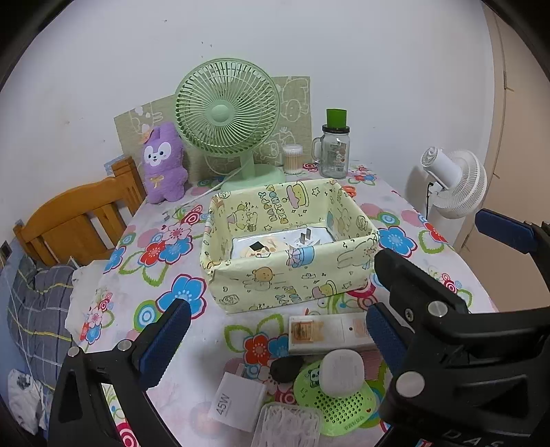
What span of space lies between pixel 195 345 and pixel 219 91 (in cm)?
40.7

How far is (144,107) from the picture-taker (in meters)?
0.430

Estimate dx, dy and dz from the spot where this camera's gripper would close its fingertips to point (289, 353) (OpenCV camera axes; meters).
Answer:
(0.014, 0.089, 0.079)

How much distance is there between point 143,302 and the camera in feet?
0.921

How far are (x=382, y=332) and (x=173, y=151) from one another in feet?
1.898

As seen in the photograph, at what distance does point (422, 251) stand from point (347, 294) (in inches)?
7.03

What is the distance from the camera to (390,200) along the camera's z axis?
445 mm

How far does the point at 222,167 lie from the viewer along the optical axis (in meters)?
0.605

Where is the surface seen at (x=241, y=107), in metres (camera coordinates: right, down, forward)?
(-0.064, -0.241, 0.324)

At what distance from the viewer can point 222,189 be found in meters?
0.535

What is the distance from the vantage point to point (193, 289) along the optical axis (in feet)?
0.985

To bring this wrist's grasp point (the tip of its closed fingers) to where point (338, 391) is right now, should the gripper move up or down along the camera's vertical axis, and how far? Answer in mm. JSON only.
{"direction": "down", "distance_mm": 110}

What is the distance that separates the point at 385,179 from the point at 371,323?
0.793m

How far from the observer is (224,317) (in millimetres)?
261

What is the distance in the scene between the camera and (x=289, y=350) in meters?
0.204

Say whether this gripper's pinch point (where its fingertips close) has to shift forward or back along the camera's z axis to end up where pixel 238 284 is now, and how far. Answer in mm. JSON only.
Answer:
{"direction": "forward", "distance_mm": 91}

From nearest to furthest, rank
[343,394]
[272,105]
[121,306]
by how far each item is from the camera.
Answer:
[343,394] < [121,306] < [272,105]

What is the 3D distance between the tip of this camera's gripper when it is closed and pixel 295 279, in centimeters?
10.0

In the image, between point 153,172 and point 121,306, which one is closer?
point 121,306

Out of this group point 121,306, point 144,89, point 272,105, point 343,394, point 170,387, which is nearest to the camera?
point 343,394

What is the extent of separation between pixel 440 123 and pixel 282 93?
0.682 metres

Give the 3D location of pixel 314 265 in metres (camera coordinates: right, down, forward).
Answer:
(0.038, 0.026, 0.217)

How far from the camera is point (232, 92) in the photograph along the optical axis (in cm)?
30.2

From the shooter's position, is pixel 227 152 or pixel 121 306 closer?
pixel 121 306

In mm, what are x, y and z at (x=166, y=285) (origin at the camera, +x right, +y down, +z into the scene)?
(-181, 73, 308)

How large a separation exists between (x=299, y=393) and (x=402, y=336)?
16.2 cm

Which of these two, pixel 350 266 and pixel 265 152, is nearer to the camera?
pixel 350 266
